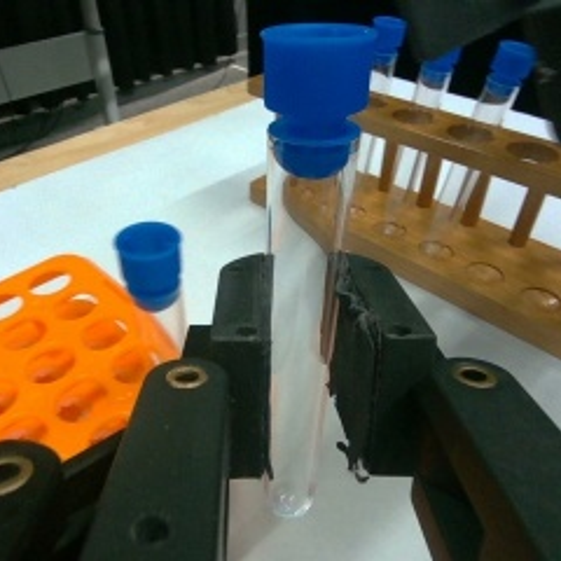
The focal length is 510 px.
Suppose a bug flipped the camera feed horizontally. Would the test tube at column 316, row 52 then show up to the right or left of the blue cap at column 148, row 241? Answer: left
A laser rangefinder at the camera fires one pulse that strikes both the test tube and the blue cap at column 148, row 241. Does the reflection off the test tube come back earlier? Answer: yes
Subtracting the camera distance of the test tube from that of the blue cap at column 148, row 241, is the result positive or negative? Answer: positive
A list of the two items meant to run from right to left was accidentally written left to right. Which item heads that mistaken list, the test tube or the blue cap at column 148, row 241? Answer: the blue cap
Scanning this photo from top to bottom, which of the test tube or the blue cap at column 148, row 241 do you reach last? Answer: the blue cap
